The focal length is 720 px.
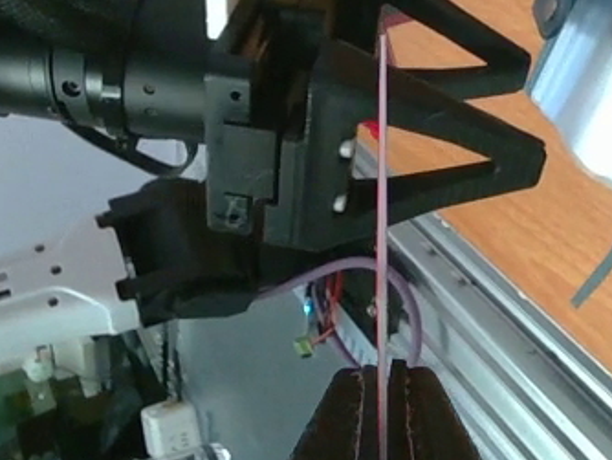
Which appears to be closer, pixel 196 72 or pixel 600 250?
pixel 196 72

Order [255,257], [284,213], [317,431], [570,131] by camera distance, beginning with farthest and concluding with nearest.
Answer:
[255,257]
[570,131]
[284,213]
[317,431]

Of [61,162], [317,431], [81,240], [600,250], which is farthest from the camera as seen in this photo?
[61,162]

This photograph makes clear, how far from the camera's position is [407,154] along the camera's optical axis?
431 mm

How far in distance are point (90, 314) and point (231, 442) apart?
1.492ft

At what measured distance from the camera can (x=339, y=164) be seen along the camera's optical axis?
0.691 feet

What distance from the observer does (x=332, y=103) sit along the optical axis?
0.194m

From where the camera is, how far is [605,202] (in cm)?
30.4

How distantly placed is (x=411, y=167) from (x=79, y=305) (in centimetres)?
20.8

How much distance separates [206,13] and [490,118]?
95 millimetres

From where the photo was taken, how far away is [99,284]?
1.423 feet

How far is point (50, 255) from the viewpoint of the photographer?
1.435 feet

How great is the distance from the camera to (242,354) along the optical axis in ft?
2.498

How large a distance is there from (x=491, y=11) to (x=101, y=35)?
0.651ft

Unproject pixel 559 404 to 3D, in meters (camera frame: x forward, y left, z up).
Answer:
(0.359, -0.127, -0.087)

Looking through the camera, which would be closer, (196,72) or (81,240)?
(196,72)

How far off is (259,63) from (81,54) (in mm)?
63

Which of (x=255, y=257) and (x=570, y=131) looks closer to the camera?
(x=570, y=131)

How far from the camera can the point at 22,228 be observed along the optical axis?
0.796m

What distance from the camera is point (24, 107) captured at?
246 millimetres

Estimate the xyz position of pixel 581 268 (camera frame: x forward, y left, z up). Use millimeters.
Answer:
(326, -127, -18)

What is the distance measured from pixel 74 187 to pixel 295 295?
0.314 m

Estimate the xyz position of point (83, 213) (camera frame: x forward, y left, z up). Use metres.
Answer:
(0.818, 0.242, 0.020)
